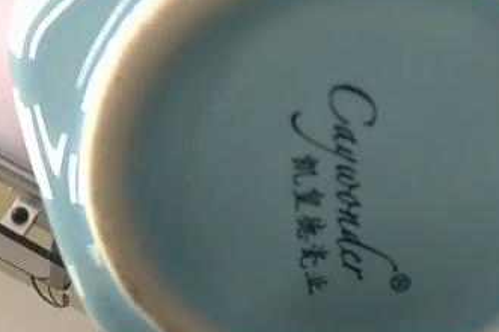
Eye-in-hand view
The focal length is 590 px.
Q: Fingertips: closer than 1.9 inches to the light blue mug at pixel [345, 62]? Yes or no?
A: no
